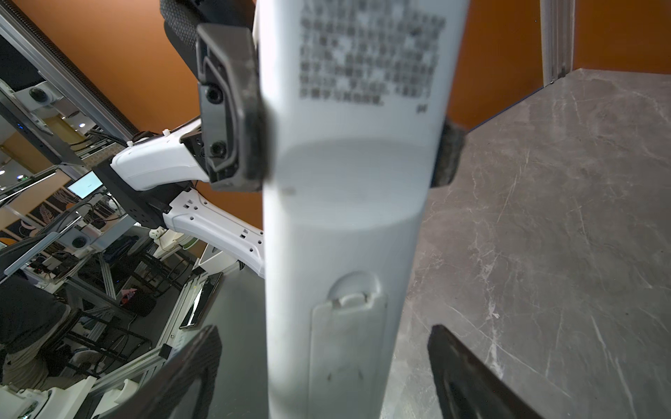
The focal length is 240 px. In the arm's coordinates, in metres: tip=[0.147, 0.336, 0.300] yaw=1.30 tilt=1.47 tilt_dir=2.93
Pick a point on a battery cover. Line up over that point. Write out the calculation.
Battery cover: pixel (347, 348)
Where the gripper would land: (324, 337)
Offset right in the image ≈ 0.014 m
Offset up in the image ≈ -0.012 m
Image right, in the arm's axes = (cos(yaw), sin(yaw)) = (cos(1.30), sin(1.30)) = (0.267, 0.964)
Image up, in the arm's axes = (-sin(yaw), cos(yaw)) = (-0.964, 0.267)
Move = offset right × image right + offset up × image up = 0.014 × (0.267, 0.964) + (-0.012) × (-0.964, 0.267) = (0.015, 0.010) m
Goal = tip + move = (0.147, 0.336) + (0.015, 0.010) = (0.162, 0.346) m
Distance to move = √(0.015² + 0.010²) = 0.018 m
Lined up already (within 0.02 m)? 0.018 < 0.02, so yes
